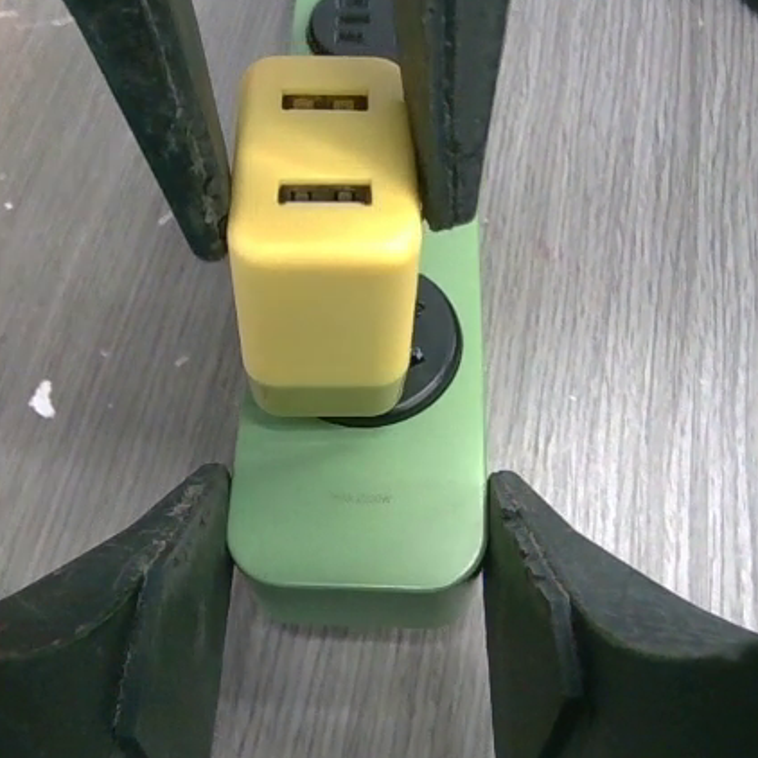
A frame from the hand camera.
the yellow plug, width
Give it in inches. Leave out the unit.
0.9
Along its longest axis, how long is the yellow plug in inches? Leave out the unit.
2.1
